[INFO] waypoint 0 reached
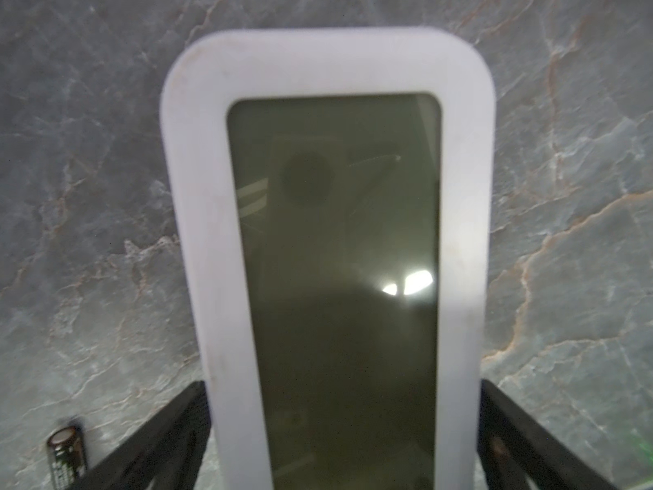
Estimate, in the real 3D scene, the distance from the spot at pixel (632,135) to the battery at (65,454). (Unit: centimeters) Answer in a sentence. Going straight from the spot at pixel (632,135) to the battery at (65,454) covers 26.3 cm.
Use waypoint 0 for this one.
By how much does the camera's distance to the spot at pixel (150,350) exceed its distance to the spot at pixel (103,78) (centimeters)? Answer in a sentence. Along the optical axis, the spot at pixel (150,350) lies beyond the spot at pixel (103,78) by 2.2 cm.
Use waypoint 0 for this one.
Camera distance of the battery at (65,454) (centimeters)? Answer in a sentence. Along the camera's viewing axis, the battery at (65,454) is 12.1 cm out.
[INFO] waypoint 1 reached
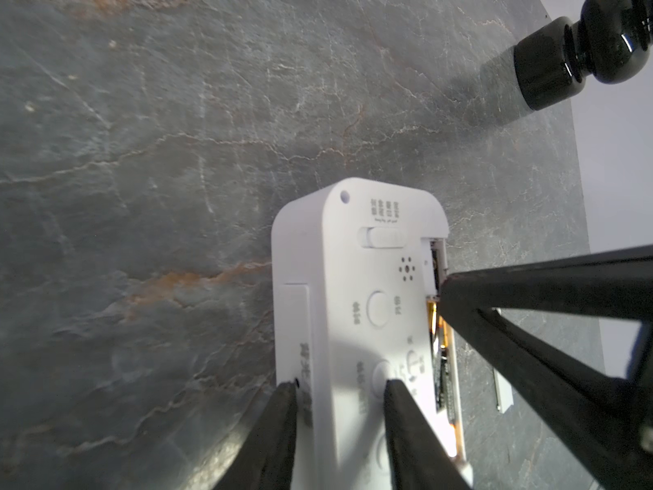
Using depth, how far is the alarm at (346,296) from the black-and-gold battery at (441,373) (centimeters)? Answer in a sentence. The real-world distance between the alarm at (346,296) and the black-and-gold battery at (441,373) is approximately 6.3 cm.
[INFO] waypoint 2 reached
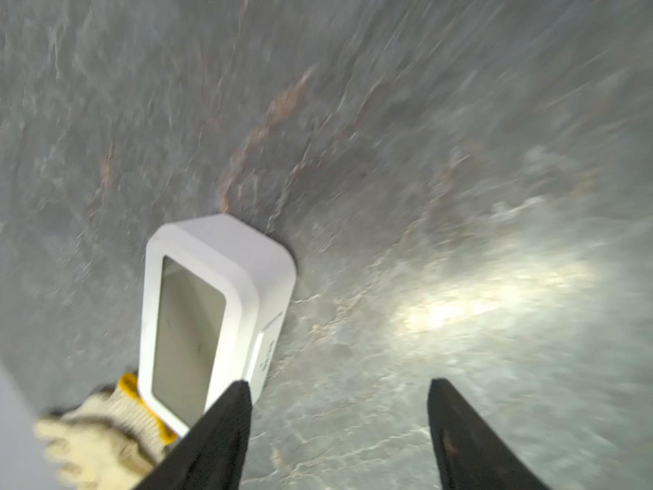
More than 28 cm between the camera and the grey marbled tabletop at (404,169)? No.
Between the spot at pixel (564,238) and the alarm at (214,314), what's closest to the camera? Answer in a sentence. In the depth comparison of the spot at pixel (564,238) and the alarm at (214,314), the closer one is the spot at pixel (564,238).
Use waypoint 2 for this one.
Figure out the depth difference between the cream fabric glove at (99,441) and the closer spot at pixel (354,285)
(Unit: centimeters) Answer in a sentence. Measured from the camera, the cream fabric glove at (99,441) sits behind the spot at pixel (354,285) by 14.9 cm.
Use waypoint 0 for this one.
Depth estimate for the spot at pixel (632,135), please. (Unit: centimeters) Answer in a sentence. The distance between the lens and the spot at pixel (632,135) is 10.5 cm.
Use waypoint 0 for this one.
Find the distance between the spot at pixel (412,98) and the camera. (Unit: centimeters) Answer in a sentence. The estimated depth of the spot at pixel (412,98) from the camera is 6.4 cm.
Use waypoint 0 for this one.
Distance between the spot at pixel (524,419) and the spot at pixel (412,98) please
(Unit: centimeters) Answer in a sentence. The spot at pixel (524,419) and the spot at pixel (412,98) sit about 8.4 cm from each other.
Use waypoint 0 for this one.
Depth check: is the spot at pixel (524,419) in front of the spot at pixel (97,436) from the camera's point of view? Yes.
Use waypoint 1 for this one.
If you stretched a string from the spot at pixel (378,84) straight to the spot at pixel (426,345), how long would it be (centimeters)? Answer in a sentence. The real-world distance between the spot at pixel (378,84) and the spot at pixel (426,345) is approximately 15.8 cm.
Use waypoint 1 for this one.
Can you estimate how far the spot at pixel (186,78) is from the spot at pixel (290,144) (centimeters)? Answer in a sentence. Going straight from the spot at pixel (290,144) to the spot at pixel (186,78) covers 5.0 cm.
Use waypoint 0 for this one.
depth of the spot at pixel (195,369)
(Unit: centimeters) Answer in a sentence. The depth of the spot at pixel (195,369) is 12.2 cm.
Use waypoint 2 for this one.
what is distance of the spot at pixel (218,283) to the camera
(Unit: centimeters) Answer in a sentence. From where the picture was taken, the spot at pixel (218,283) is about 14.2 cm away.
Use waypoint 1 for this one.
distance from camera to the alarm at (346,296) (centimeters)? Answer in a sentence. In camera coordinates, the alarm at (346,296) has a depth of 9.1 cm.
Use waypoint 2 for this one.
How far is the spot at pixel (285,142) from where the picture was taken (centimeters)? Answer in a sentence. The depth of the spot at pixel (285,142) is 15.8 cm.
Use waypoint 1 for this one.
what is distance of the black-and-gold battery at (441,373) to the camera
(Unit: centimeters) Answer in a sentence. The distance between the camera and the black-and-gold battery at (441,373) comes out to 11.9 cm.
